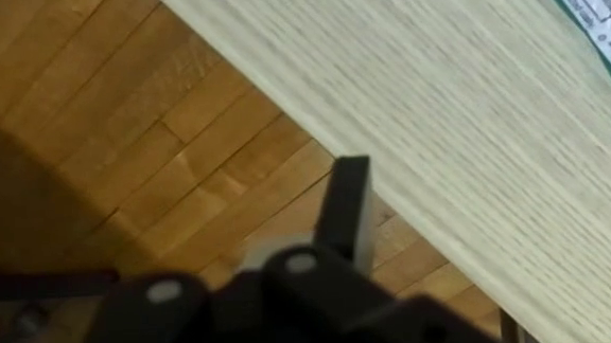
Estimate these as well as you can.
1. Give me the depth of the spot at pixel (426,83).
250 mm
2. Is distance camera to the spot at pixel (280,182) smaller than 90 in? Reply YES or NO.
YES
